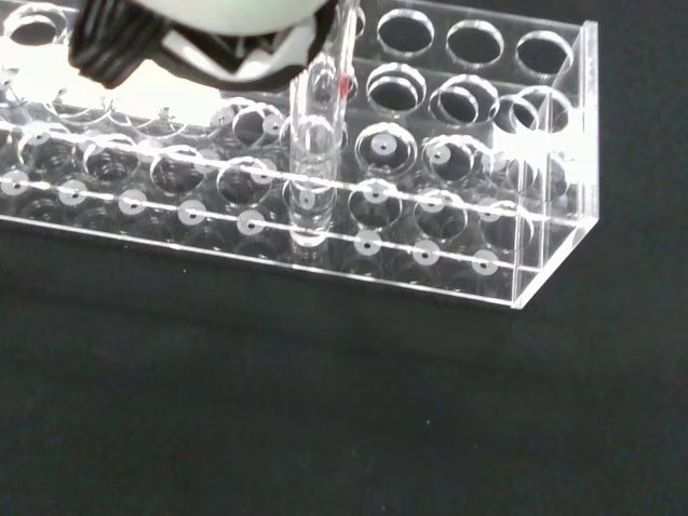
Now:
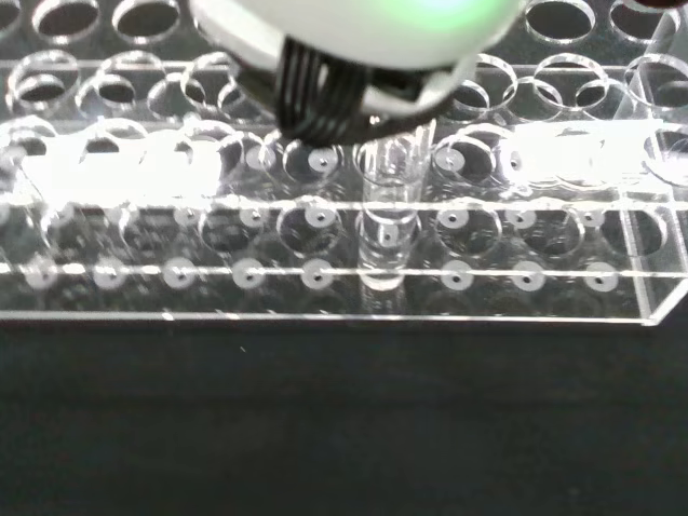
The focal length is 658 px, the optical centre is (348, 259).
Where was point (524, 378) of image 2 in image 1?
[407, 335]
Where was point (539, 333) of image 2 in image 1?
[427, 300]
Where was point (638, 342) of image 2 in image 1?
[506, 320]
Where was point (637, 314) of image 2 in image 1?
[509, 298]
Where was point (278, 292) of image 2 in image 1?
[217, 232]
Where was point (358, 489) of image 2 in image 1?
[254, 401]
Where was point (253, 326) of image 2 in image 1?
[193, 257]
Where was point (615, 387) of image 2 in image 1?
[477, 352]
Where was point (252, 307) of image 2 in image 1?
[195, 241]
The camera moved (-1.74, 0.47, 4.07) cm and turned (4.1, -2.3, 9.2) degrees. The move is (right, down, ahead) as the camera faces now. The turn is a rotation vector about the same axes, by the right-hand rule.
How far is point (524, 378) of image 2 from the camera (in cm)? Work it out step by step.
Same point in image 1: (407, 335)
Lens distortion: small
Without the rotation = (407, 335) rotated by (-4.1, 2.3, -9.2) degrees = (450, 371)
Disparity in x = 450 - 524 = -74 px
Pixels from centre = 450 - 348 = 102 px
Depth = (focal length · move right - pixels from centre · move ahead) / disparity = (658 · (-1.74) - 102 · 4.07) / (-74) = (-1144.92 - 415.14) / (-74) = -1560.06 / (-74) = 21.1 cm
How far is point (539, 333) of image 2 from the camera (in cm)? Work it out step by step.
Same point in image 1: (427, 300)
Lens distortion: small
Without the rotation = (427, 300) rotated by (-4.1, 2.3, -9.2) degrees = (464, 332)
Disparity in x = 464 - 539 = -75 px
Pixels from centre = 464 - 348 = 116 px
Depth = (focal length · move right - pixels from centre · move ahead) / disparity = (658 · (-1.74) - 116 · 4.07) / (-75) = (-1144.92 - 472.12) / (-75) = -1617.04 / (-75) = 21.6 cm
